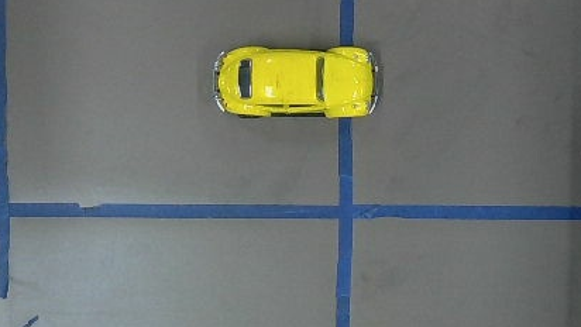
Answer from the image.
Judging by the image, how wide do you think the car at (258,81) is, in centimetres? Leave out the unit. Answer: 4.3
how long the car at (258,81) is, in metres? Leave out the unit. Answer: 0.114
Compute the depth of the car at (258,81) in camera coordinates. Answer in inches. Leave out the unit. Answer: 17.0
